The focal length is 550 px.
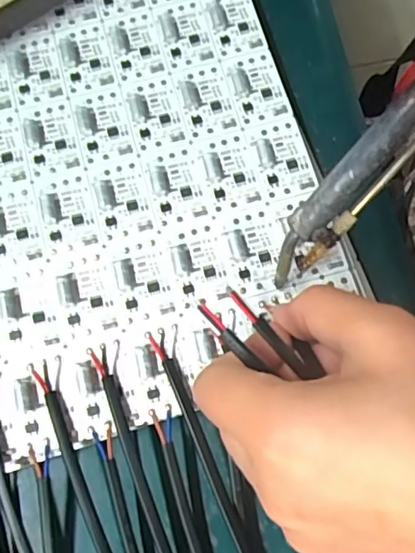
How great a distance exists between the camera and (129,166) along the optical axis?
0.856ft

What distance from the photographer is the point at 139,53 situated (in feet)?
0.916

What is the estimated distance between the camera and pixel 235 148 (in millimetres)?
263

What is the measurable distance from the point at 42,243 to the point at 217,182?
0.085m

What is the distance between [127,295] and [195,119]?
0.303 feet

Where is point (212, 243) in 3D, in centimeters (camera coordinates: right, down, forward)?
(0.2, -1.5, 24.9)

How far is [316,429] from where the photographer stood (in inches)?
6.16

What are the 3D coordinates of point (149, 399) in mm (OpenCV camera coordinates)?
(-24, 52, 228)

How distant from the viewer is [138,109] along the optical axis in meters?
0.269

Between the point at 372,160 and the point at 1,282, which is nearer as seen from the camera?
the point at 372,160

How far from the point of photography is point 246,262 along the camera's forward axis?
0.808ft

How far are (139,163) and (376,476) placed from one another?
0.570 feet

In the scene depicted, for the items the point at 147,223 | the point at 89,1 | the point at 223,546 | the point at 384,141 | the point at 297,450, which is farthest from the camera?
the point at 89,1

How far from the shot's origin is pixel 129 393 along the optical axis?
0.752ft

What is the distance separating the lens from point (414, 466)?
15.0 cm

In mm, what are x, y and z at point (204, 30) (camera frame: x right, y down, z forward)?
(-2, -124, 281)

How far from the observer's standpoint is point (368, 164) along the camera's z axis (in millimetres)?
201

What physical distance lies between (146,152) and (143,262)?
5.5 cm

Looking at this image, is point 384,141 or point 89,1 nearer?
point 384,141

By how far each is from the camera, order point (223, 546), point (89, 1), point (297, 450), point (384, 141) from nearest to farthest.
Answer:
point (297, 450) < point (384, 141) < point (223, 546) < point (89, 1)

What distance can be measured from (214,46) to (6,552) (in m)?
0.249

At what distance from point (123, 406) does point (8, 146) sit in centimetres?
13.6

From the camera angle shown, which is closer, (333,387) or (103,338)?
(333,387)
